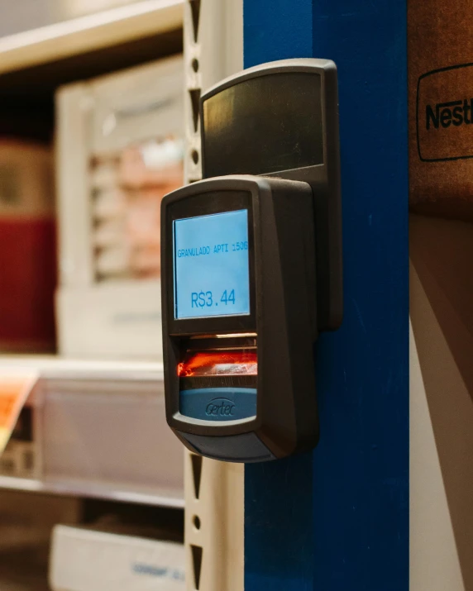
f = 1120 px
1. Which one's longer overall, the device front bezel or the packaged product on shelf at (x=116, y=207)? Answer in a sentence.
In the comparison of the device front bezel and the packaged product on shelf at (x=116, y=207), the larger is the packaged product on shelf.
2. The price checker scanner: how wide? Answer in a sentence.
The span of the price checker scanner from edge to edge is 0.12 m.
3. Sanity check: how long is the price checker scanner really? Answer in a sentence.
The longest measurement of the price checker scanner is around 0.26 m.
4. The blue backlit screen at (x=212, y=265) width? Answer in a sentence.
The true width of the blue backlit screen at (x=212, y=265) is 0.07 m.
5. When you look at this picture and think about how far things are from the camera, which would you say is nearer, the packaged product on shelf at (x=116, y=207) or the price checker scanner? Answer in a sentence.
Looking at the packaged product on shelf at (x=116, y=207) and the price checker scanner, what sits nearer the lens is the price checker scanner.
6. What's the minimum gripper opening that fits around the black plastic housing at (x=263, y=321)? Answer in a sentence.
Width-wise, the black plastic housing at (x=263, y=321) comes in at 0.10 m.
